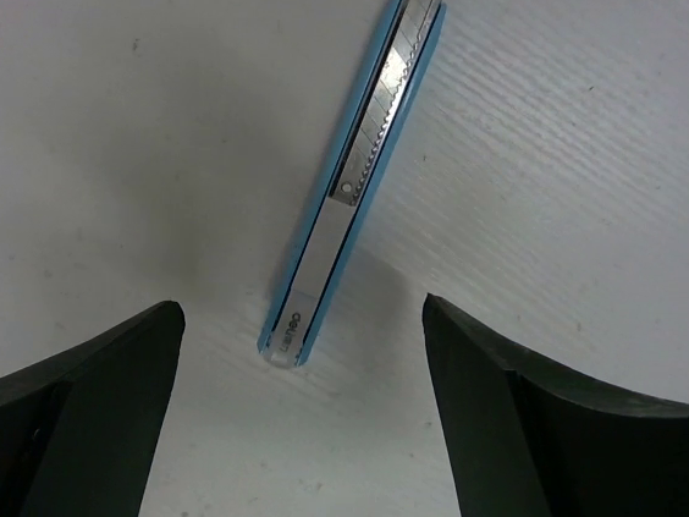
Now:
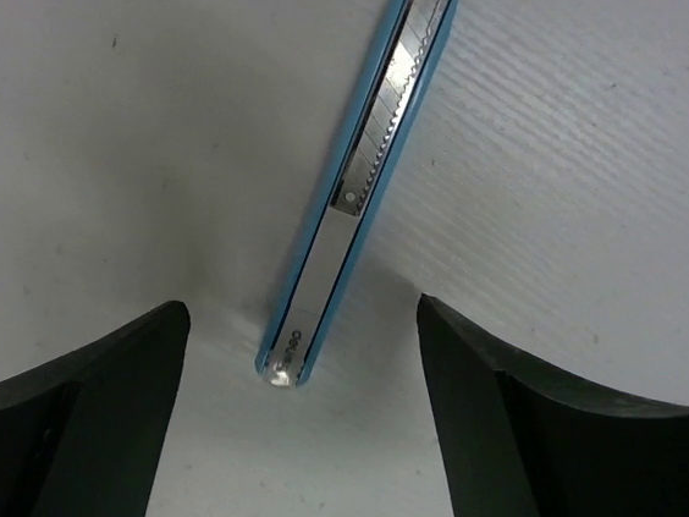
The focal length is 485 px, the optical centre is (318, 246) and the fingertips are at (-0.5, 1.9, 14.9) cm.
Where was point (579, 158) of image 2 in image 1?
[560, 155]
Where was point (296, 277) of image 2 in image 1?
[297, 263]
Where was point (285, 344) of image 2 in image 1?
[285, 325]
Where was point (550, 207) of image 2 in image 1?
[534, 201]
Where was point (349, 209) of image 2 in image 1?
[346, 199]
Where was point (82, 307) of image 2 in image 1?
[96, 293]
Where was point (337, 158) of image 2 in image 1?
[335, 153]
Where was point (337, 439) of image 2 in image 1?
[334, 421]
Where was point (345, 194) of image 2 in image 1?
[342, 186]
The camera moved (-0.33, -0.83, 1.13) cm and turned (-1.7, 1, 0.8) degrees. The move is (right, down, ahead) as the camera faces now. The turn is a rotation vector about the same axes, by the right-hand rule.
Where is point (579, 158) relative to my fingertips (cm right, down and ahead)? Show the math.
Same point in image 1: (560, 155)
Lens distortion: small
Corrected for the turn = (560, 155) rotated by (1.7, -1, -0.8) degrees = (550, 138)
Disparity in x = 550 − 579 = -29 px
Pixels from centre = 550 − 318 = 232 px
Depth = (focal length × move right − pixels from centre × move ahead) ÷ disparity = (485 × (-0.33) − 232 × 1.13) ÷ (-29) = (-160.05 − 262.16) ÷ (-29) = -422.21 ÷ (-29) = 14.6 cm
Right of the camera = (x − centre x) × depth ÷ focal length = (579 − 318) × 14.6 ÷ 485 = 7.9 cm
Down from the camera = (y − centre y) × depth ÷ focal length = (158 − 246) × 14.6 ÷ 485 = -2.6 cm
Offset = (right, down, depth) − fingertips = (7.9, -2.6, 14.6) − (-0.5, 1.9, 14.9) = (8.4, -4.5, -0.3) cm
Is that point where the fingertips would close? no
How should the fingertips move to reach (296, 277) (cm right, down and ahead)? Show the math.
Same point in image 1: (297, 263)
Lens distortion: small
Corrected for the turn = (297, 263) rotated by (1.7, -1, -0.8) degrees = (289, 249)
Disparity in y = 249 − 277 = -28 px
Pixels from centre = 249 − 246 = 3 px
Depth = (focal length × move down − pixels from centre × move ahead) ÷ disparity = (485 × (-0.83) − 3 × 1.13) ÷ (-28) = (-402.55 − 3.39) ÷ (-28) = -405.94 ÷ (-28) = 14.5 cm
Right of the camera = (x − centre x) × depth ÷ focal length = (296 − 318) × 14.5 ÷ 485 = -0.7 cm
Down from the camera = (y − centre y) × depth ÷ focal length = (277 − 246) × 14.5 ÷ 485 = 0.9 cm
Offset = (right, down, depth) − fingertips = (-0.7, 0.9, 14.5) − (-0.5, 1.9, 14.9) = (-0.2, -1.0, -0.4) cm
Is that point where the fingertips would close? yes
